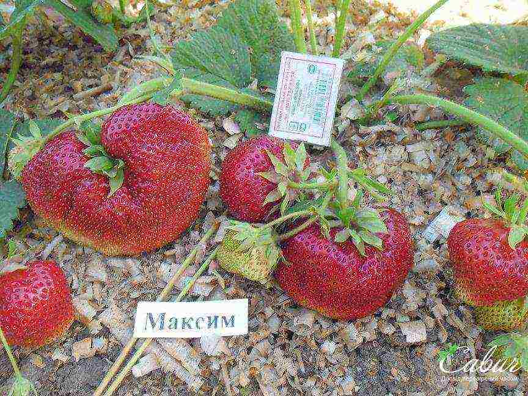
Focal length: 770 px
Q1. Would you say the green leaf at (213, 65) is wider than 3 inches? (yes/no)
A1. no

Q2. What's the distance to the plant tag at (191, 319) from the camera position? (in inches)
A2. approximately 16.9 inches

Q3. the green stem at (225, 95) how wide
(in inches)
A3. approximately 0.3 inches

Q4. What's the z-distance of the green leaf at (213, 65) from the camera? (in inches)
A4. approximately 19.6 inches

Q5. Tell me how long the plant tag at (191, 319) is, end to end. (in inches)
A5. approximately 2.5 inches

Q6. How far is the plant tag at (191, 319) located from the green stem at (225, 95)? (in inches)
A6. approximately 5.4 inches

